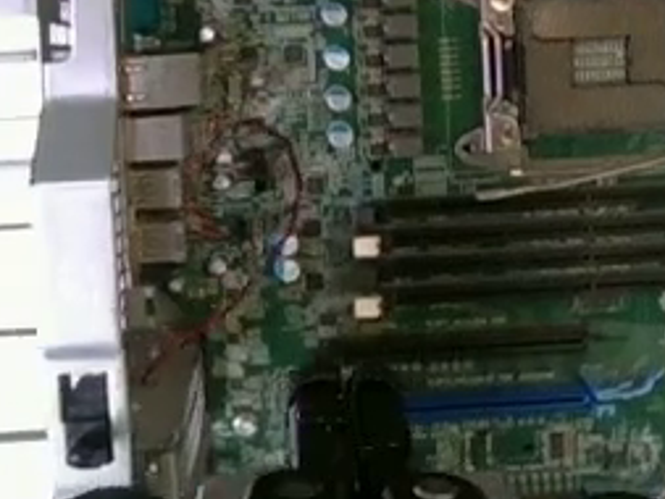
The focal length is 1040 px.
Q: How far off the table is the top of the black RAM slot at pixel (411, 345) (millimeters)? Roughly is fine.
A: about 15 mm
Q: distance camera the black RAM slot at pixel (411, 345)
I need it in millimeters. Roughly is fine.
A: about 358 mm
